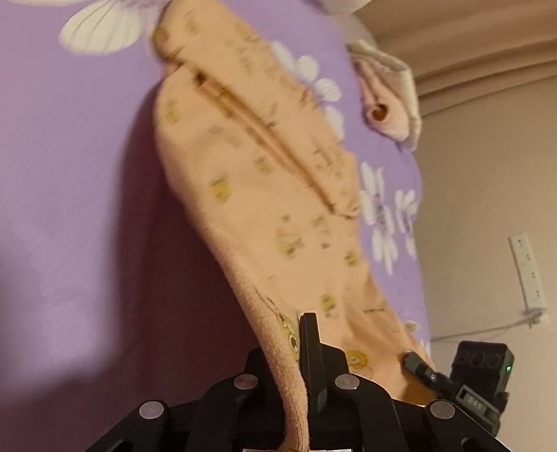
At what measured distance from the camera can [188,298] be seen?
171 mm

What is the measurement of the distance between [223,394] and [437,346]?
1.304m

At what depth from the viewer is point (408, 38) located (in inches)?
47.31

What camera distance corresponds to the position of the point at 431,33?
3.774ft

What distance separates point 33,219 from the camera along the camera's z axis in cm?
10.9

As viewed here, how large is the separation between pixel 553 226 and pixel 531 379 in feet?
2.202

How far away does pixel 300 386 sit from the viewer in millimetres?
78

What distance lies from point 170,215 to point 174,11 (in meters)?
0.189

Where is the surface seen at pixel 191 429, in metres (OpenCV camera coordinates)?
(-0.022, 0.048, 0.060)

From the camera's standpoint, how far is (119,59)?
0.575 ft

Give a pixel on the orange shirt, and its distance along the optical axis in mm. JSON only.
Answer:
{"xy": [260, 180], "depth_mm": 249}

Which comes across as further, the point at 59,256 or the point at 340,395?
the point at 59,256

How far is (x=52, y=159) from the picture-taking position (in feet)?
0.407

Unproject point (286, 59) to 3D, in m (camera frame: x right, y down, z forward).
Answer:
(0.010, -0.274, 0.454)

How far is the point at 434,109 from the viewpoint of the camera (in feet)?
5.030

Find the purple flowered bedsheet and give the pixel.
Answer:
[26,126]

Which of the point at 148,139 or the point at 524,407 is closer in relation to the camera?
the point at 148,139

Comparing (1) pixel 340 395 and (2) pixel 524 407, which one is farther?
(2) pixel 524 407

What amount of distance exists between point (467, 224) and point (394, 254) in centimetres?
81.7
